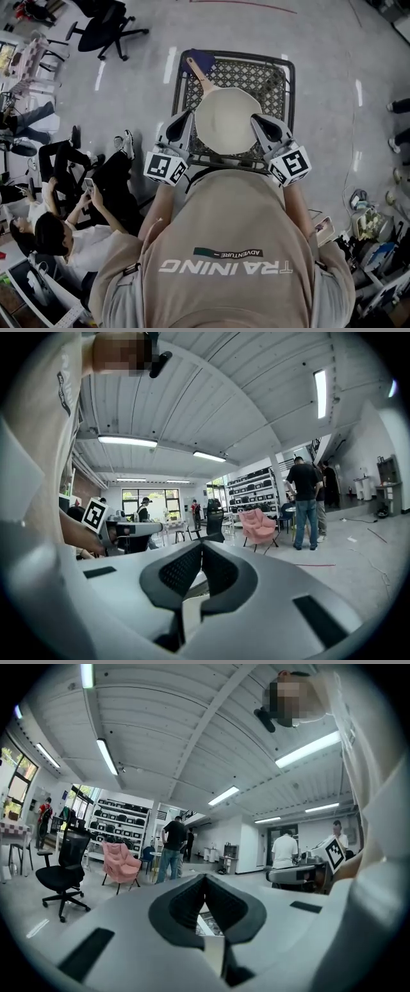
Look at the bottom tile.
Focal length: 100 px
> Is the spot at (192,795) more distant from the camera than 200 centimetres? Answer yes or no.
yes
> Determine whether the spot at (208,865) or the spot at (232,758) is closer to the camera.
the spot at (232,758)
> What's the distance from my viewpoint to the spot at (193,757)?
approximately 181 centimetres
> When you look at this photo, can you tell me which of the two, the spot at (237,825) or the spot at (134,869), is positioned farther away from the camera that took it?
the spot at (237,825)
